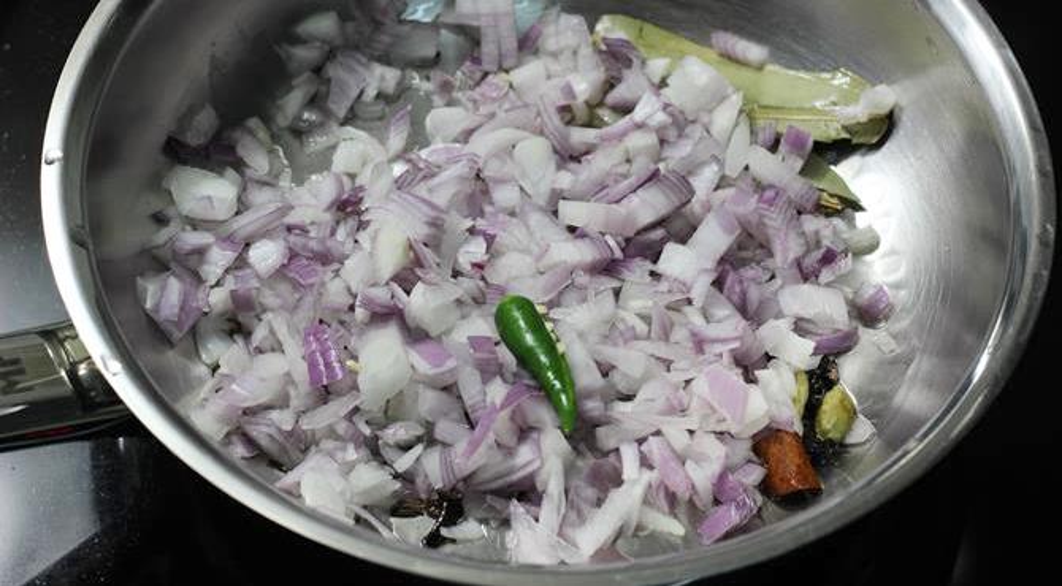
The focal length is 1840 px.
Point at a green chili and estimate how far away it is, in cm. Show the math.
Position in the image: (538, 353)
Opposite edges: (504, 296), (574, 426)
Size in pixels = √((574 − 504)² + (426 − 296)²) = 148 px
Real size ≈ 3.7 cm
Distance from the camera = focal length × real size ÷ size in pixels = 1840 × 3.7 ÷ 148 = 46.0 cm
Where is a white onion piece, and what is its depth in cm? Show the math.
Position in the image: (382, 366)
Opposite edges: (374, 410), (389, 325)
Size in pixels = √((389 − 374)² + (410 − 325)²) = 86 px
Real size ≈ 2.2 cm
Distance from the camera = focal length × real size ÷ size in pixels = 1840 × 2.2 ÷ 86 = 47.1 cm
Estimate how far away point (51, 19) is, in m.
0.580
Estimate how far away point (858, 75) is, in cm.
54.3
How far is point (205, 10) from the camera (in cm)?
51.4
